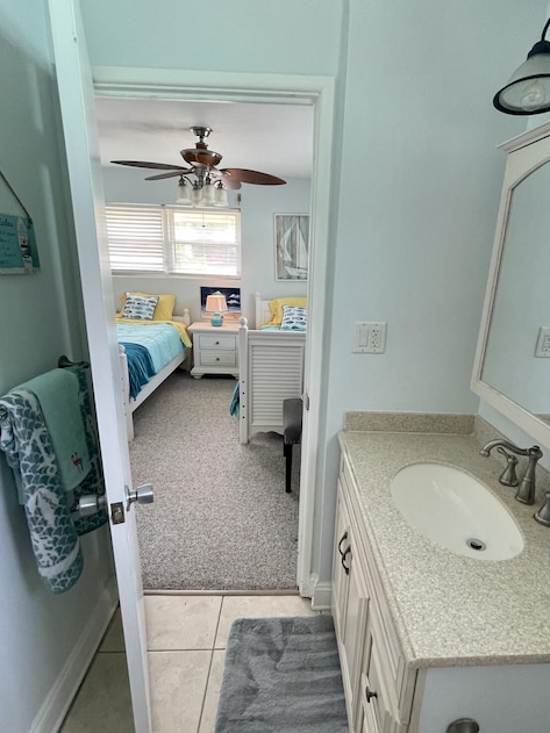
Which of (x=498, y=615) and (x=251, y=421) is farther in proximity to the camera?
(x=251, y=421)

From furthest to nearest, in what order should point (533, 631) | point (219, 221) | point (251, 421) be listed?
1. point (219, 221)
2. point (251, 421)
3. point (533, 631)

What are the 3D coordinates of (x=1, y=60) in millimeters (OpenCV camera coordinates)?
(-685, -776, 1085)

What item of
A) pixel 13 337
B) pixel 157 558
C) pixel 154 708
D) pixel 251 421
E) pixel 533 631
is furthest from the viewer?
pixel 251 421

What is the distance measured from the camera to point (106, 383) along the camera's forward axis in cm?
86

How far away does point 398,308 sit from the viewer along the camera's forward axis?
1.36 meters

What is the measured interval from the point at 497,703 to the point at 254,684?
1.00 metres

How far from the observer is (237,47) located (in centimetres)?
125

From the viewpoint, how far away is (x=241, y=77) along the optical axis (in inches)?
49.5

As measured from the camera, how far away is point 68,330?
140 cm

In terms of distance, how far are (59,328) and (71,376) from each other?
0.22m

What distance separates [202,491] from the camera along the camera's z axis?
2561mm

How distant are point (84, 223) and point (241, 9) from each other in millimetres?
967

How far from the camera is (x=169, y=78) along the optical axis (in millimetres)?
1270

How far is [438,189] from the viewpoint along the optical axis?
1.25 m

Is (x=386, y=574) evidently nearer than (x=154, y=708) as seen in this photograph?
Yes

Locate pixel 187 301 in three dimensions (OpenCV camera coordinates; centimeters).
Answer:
(-110, -84, 525)

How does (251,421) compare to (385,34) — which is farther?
(251,421)

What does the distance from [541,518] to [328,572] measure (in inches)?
39.4

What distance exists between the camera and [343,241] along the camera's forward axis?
1312 millimetres

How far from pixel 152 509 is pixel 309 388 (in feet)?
4.72

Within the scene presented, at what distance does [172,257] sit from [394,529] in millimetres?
4856

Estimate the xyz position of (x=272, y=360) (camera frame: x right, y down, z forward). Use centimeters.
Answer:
(0, -4, 298)
